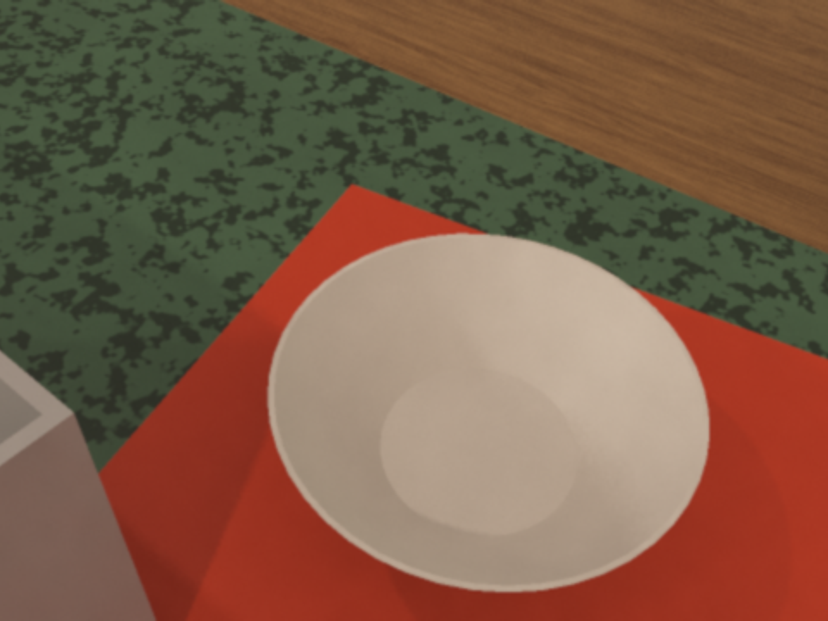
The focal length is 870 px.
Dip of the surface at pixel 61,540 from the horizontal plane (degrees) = 90
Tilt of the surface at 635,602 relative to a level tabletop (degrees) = 0
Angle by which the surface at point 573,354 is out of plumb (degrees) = 44
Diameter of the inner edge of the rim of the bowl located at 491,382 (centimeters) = 12
